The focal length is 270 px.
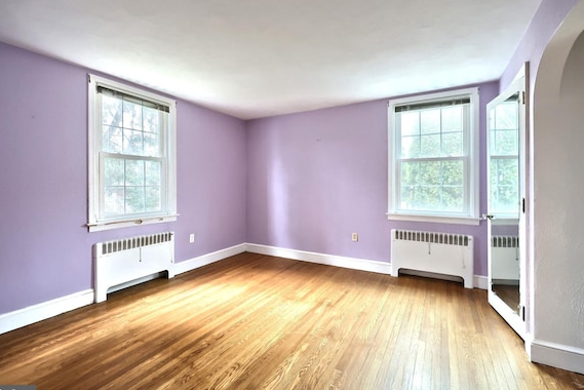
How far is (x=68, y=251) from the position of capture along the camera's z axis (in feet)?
8.72

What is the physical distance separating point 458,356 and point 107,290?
11.3 feet

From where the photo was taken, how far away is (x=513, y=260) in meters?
2.41

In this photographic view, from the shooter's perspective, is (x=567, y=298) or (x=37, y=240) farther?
(x=37, y=240)

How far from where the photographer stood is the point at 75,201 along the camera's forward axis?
270cm

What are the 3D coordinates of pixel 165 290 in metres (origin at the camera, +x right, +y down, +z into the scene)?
(-1.50, 1.14, 3.20)

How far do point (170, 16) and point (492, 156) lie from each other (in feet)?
10.4

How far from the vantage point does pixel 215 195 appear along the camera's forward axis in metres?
4.32

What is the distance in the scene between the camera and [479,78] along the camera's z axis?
2.99 metres

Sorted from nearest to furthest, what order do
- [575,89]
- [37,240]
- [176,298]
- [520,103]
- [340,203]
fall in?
1. [575,89]
2. [520,103]
3. [37,240]
4. [176,298]
5. [340,203]

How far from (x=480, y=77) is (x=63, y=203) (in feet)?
15.1

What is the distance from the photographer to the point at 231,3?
173 cm

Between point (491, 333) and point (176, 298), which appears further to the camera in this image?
point (176, 298)

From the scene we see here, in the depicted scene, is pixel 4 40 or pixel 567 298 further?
pixel 4 40

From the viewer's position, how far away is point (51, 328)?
92.6 inches

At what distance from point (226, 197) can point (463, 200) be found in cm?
347

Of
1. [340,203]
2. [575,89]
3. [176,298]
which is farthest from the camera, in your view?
[340,203]

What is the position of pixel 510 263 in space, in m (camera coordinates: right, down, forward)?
(2.02, 0.63, 2.47)

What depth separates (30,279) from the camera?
7.93 feet

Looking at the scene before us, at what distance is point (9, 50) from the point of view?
225 cm

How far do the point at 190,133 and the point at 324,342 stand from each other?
3201mm

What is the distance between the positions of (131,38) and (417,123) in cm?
331

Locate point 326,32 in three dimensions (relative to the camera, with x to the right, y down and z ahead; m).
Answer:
(0.27, -1.28, 2.06)
